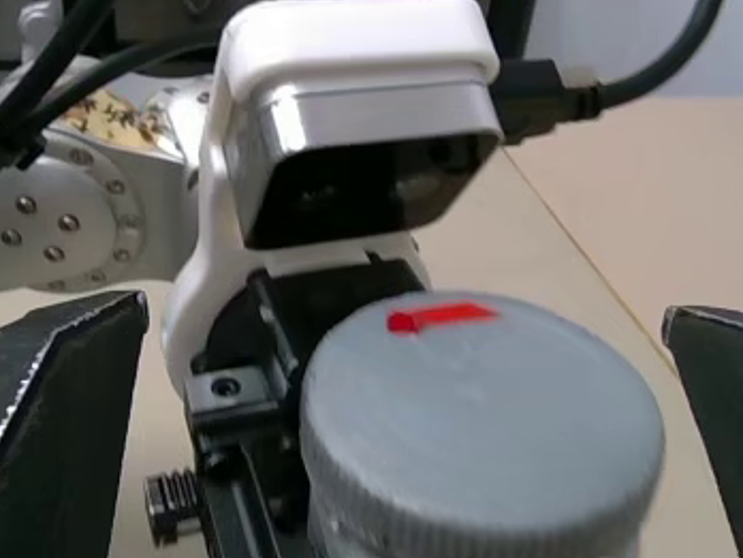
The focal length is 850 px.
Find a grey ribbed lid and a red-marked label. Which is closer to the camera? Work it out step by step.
Grey ribbed lid: at (489, 450), depth ~ 9.4 cm
Red-marked label: at (404, 323), depth ~ 11.8 cm
Depths: 9.4 < 11.8
Answer: grey ribbed lid
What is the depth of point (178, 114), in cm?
23.8
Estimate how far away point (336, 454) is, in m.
0.094
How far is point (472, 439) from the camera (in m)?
0.096
